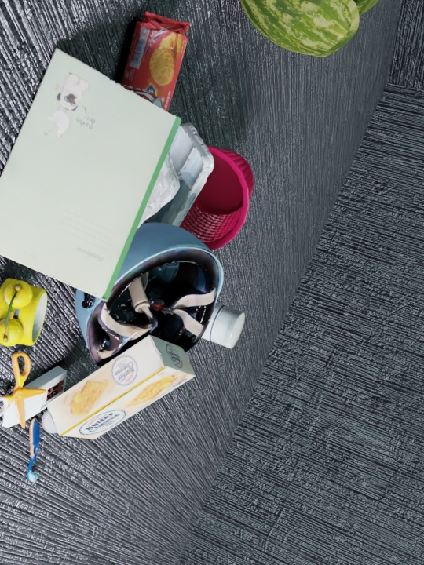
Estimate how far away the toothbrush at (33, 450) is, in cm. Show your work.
Edge pixels: (35, 417), (32, 482)
Actual size parallel to the image plane: about 10.6 cm
Size in pixels = sqrt((35 - 32)^2 + (482 - 417)^2) = 65 px
Focal length: about 720 px
Distance from the camera = focal length * actual size / size in pixels = 720 * 10.6 / 65 = 117.4 cm
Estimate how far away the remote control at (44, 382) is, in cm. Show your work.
Edge pixels: (3, 427), (64, 368)
Actual size parallel to the image plane: about 12.9 cm
Size in pixels = sqrt((64 - 3)^2 + (427 - 368)^2) = 85 px
Distance from the camera = focal length * actual size / size in pixels = 720 * 12.9 / 85 = 109.3 cm
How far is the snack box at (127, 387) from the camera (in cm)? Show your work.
Edge pixels: (48, 433), (182, 349)
Actual size parallel to the image plane: about 24.3 cm
Size in pixels = sqrt((182 - 48)^2 + (433 - 349)^2) = 158 px
Distance from the camera = focal length * actual size / size in pixels = 720 * 24.3 / 158 = 110.7 cm
